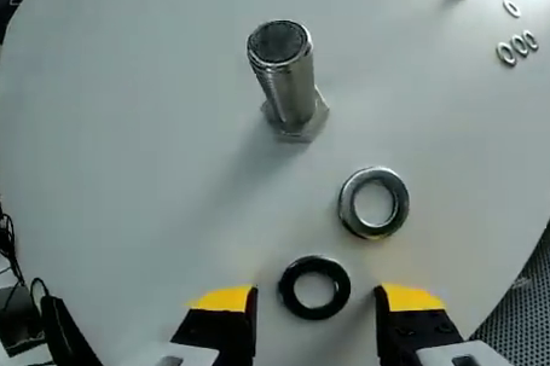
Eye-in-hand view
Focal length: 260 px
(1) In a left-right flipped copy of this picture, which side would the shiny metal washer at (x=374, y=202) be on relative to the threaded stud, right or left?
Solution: Left
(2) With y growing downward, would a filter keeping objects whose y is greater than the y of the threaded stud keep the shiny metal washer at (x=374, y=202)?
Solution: Yes
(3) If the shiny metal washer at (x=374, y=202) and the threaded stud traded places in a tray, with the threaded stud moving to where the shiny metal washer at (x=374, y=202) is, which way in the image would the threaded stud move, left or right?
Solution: Right
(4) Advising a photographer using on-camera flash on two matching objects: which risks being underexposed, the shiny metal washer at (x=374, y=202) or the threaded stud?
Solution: The shiny metal washer
